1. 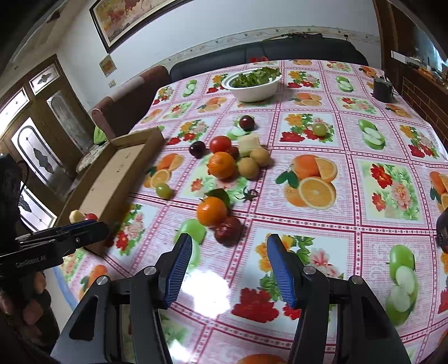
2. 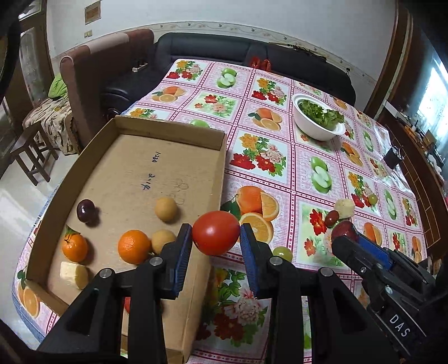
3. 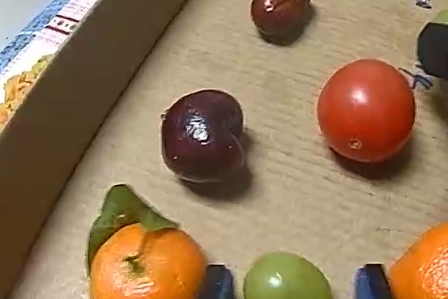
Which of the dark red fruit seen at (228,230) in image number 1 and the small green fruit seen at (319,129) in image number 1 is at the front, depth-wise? the dark red fruit
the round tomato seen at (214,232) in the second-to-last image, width 3.3 centimetres
